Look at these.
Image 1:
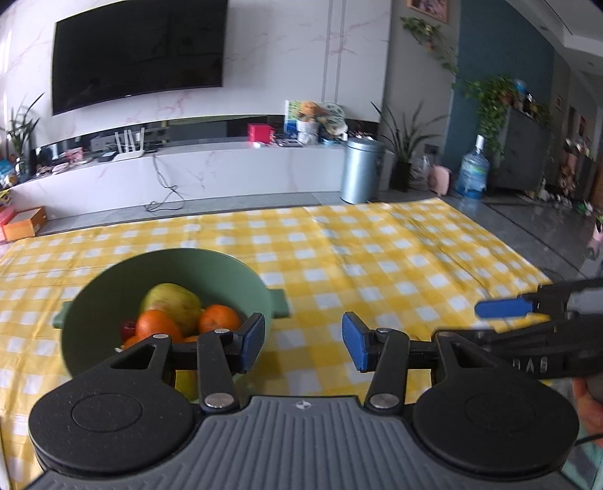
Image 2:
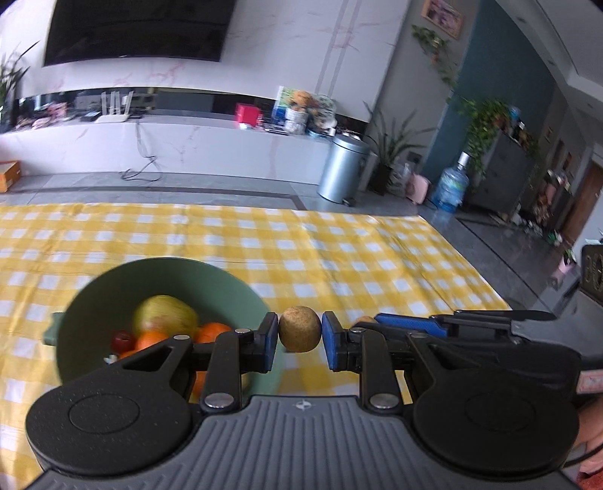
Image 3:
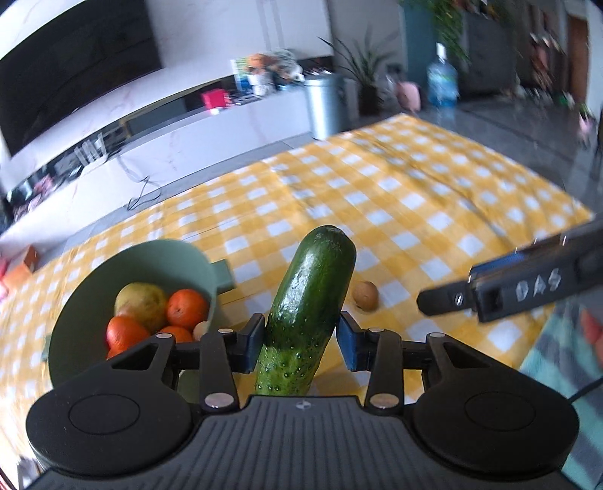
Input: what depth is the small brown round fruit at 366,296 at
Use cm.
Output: About 26 centimetres.
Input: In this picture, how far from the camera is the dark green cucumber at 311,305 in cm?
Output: About 13 centimetres.
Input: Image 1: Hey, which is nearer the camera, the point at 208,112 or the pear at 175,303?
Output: The pear at 175,303.
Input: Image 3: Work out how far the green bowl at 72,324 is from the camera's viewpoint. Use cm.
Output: About 22 centimetres.
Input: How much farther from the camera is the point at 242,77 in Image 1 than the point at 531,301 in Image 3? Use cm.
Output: 146 centimetres.
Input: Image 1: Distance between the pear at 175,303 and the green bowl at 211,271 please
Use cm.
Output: About 6 centimetres.
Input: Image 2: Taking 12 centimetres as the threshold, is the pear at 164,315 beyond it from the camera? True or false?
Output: True.
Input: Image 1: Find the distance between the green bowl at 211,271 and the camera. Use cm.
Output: About 30 centimetres.
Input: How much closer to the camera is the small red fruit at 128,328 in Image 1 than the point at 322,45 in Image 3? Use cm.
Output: 142 centimetres.
